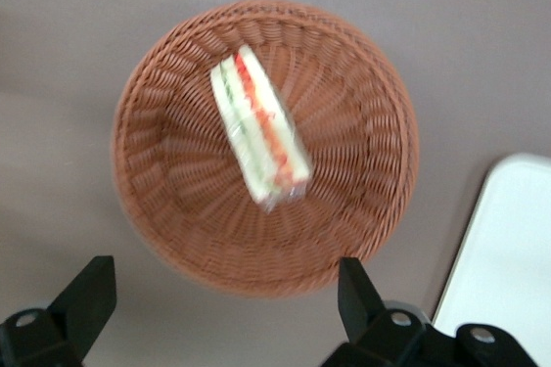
sideways move needed to align with the reddish-brown wicker basket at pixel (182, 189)?

left 7.0 cm

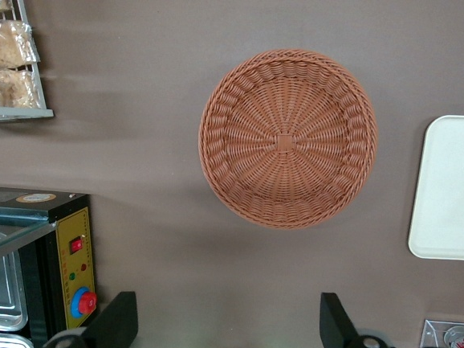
sideways move needed to align with the reddish-brown wicker basket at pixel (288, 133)?

right 7.5 cm

